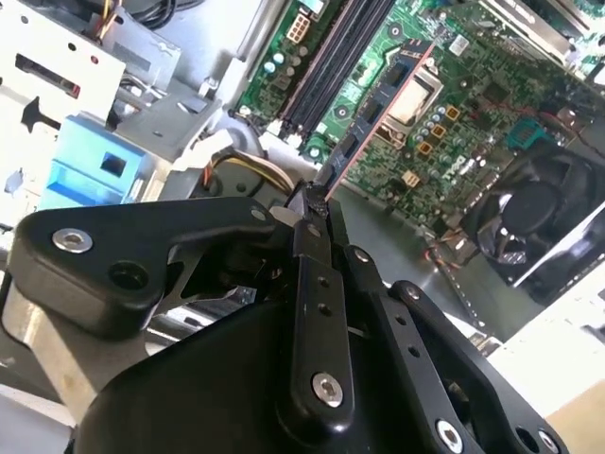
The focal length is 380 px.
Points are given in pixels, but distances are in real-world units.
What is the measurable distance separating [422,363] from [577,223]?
211 mm

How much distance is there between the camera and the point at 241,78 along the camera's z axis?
0.322 metres

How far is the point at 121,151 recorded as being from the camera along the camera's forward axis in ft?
0.603

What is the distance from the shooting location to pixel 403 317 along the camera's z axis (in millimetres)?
93

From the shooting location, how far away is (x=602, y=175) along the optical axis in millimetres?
228

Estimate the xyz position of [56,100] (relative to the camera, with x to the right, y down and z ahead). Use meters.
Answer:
(-0.120, -0.061, 0.180)

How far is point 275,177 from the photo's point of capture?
0.352 meters

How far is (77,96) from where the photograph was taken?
0.181m

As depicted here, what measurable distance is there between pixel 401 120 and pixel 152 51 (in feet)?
0.678

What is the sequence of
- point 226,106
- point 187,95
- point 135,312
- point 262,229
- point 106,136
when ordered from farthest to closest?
1. point 226,106
2. point 187,95
3. point 106,136
4. point 262,229
5. point 135,312

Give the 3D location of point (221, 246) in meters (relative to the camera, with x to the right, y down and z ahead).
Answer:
(-0.021, 0.005, 0.101)

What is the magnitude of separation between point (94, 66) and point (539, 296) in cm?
29.4

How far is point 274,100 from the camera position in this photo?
0.323 m

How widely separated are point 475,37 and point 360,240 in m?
0.189

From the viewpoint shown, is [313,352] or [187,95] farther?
[187,95]

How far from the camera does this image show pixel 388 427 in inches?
2.70

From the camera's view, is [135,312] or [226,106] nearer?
[135,312]
